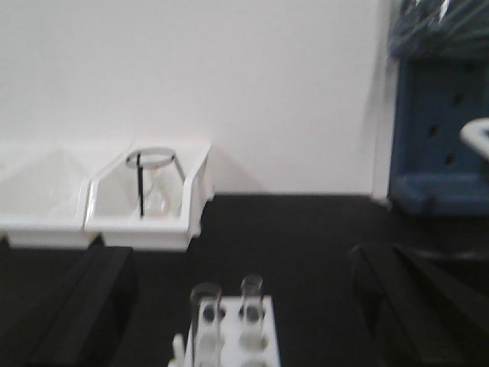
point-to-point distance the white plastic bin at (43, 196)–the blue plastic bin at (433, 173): 71.0 cm
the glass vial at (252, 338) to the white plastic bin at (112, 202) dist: 39.9 cm
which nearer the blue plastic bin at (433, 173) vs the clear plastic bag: The clear plastic bag
